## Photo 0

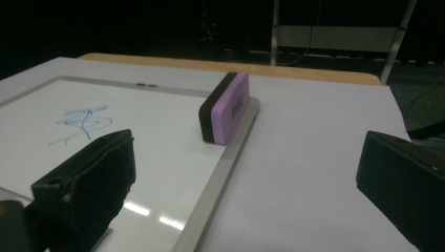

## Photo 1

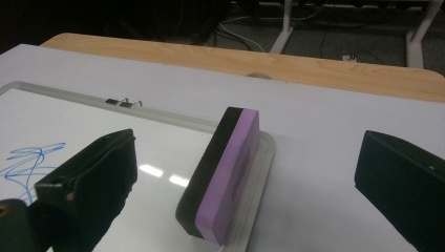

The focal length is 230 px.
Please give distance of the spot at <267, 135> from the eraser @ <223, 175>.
3.7 in
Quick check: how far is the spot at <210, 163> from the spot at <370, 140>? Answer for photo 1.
4.4 in
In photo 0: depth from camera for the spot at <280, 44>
67.2 in
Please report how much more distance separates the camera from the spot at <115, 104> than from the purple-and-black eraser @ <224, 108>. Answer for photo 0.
4.9 in
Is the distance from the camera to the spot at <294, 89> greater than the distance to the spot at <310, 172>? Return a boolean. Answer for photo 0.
true
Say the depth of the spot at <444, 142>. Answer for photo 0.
43.8 in
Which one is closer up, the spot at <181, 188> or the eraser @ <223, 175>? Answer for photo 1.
the eraser @ <223, 175>
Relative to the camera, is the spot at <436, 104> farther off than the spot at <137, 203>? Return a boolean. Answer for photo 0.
true
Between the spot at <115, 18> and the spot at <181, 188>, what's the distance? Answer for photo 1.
59.1 in
